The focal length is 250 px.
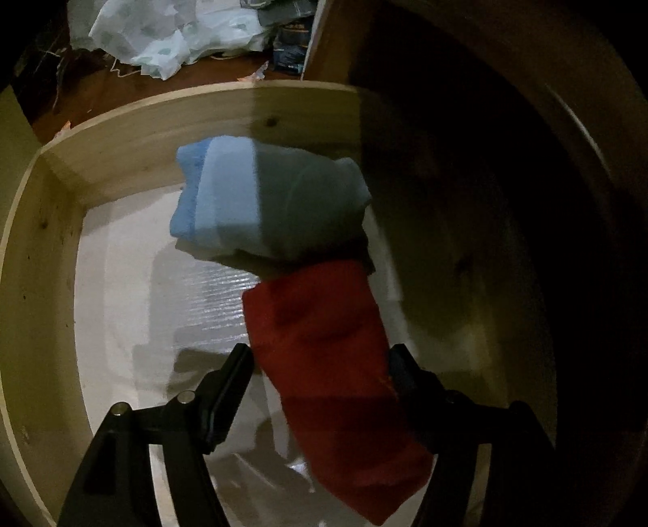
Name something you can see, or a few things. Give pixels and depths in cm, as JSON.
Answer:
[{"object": "pale wooden drawer", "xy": [162, 134], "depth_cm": 10.2}]

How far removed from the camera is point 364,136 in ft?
0.494

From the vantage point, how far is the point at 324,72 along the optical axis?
113 millimetres

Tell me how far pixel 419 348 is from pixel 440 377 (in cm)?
2.7

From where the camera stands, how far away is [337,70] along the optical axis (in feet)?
0.361

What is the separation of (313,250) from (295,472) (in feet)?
0.399

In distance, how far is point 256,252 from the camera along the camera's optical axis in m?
0.124

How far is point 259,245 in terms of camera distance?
0.384 feet

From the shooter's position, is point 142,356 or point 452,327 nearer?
point 142,356

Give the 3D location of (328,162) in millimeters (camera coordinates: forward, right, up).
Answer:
(113, 4, 58)

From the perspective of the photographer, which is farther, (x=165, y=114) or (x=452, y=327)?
(x=452, y=327)

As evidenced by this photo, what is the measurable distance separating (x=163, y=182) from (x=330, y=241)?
0.392ft

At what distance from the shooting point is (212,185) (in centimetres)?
10.2

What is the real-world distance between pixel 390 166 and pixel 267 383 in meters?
0.178

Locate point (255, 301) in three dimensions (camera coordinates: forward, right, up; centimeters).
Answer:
(11.7, -3.1, -1.0)

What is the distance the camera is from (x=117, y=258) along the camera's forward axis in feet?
0.379

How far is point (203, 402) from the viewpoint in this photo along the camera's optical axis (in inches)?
2.78
